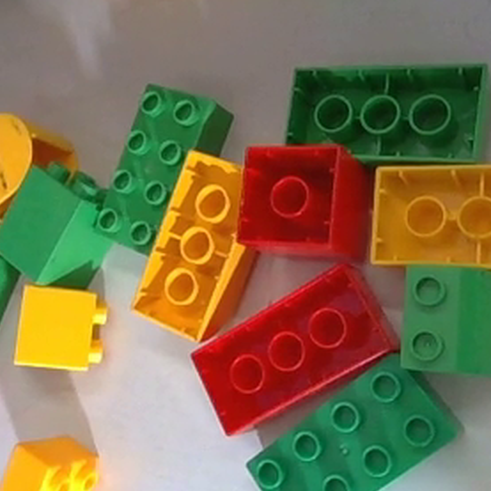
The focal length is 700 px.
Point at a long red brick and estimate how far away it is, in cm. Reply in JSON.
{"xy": [293, 344], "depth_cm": 23.2}
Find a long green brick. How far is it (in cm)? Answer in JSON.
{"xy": [353, 445], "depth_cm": 21.9}
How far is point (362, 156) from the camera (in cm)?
22.5
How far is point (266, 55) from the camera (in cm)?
27.4
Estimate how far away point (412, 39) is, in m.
0.25
